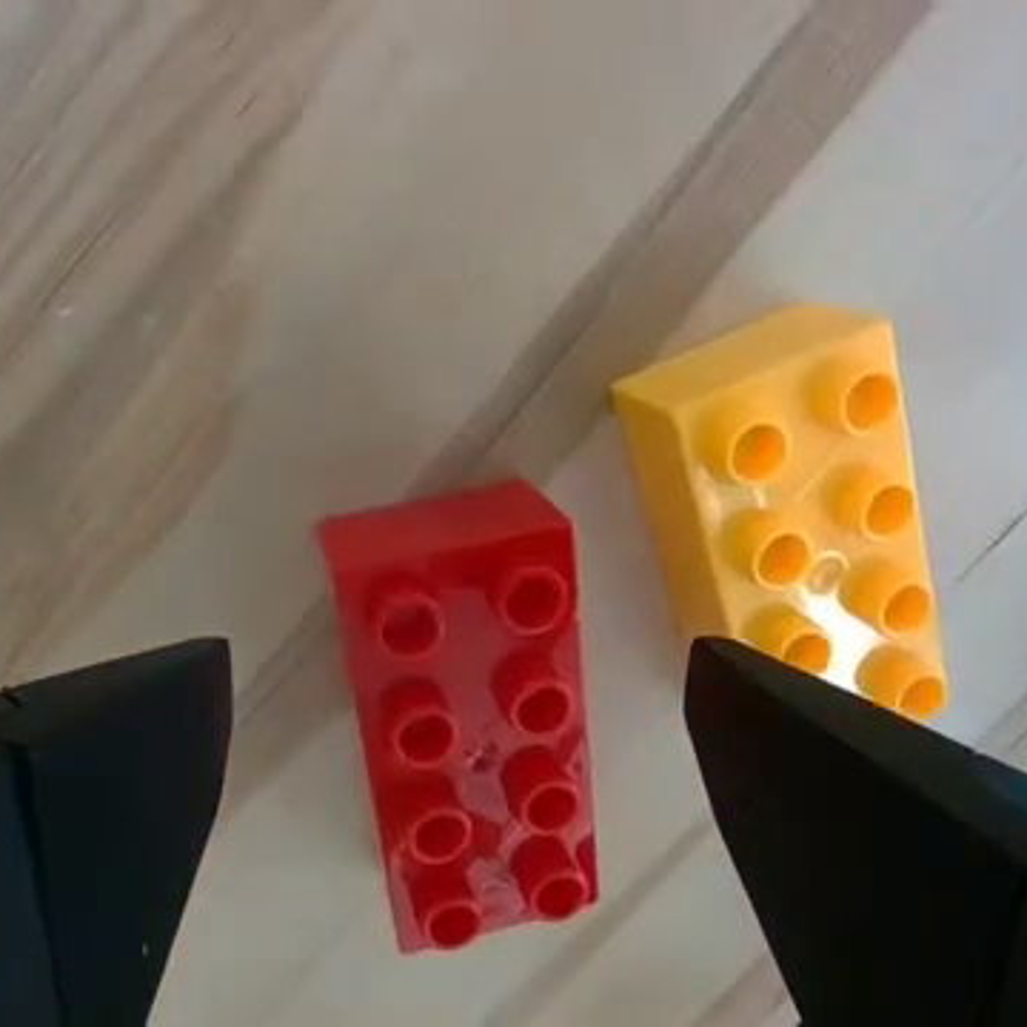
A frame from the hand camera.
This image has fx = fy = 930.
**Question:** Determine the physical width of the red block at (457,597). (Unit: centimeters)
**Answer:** It's about 3.2 cm across.

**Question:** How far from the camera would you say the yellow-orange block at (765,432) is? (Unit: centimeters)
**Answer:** Roughly 13.1 cm.

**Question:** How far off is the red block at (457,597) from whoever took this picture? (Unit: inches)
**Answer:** 5.1 in, roughly.

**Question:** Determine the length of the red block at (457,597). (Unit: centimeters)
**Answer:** 6.9 cm.

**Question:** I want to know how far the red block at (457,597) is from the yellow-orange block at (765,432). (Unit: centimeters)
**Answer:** 5.0 cm or so.

